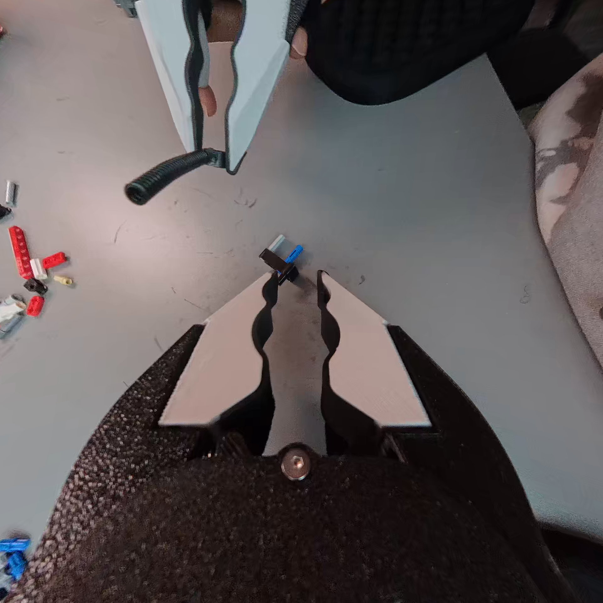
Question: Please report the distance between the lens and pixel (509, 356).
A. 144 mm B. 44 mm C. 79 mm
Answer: A

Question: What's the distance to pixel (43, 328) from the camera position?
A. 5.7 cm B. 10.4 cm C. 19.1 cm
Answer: C

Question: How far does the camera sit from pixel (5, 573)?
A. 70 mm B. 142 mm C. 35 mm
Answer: B

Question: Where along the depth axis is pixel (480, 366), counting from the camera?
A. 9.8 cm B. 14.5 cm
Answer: B

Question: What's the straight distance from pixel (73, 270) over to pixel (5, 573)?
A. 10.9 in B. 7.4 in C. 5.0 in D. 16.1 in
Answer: B

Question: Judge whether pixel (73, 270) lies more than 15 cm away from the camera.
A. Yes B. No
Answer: A

